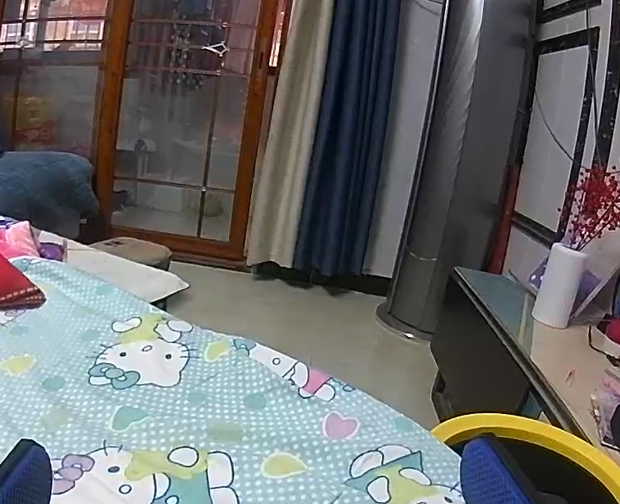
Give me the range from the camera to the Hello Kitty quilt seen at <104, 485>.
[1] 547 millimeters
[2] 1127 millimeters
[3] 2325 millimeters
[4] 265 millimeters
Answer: 4
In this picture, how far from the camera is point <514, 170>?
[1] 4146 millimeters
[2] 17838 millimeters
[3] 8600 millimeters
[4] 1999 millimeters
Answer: 4
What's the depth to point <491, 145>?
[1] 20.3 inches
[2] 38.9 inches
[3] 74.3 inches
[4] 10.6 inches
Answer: 3
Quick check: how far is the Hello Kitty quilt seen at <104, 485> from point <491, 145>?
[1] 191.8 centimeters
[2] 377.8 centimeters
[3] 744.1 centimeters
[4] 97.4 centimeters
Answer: 1
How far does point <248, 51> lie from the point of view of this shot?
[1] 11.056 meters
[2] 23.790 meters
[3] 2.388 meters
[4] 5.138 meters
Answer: 3
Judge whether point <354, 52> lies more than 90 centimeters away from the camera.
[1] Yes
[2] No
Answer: 1
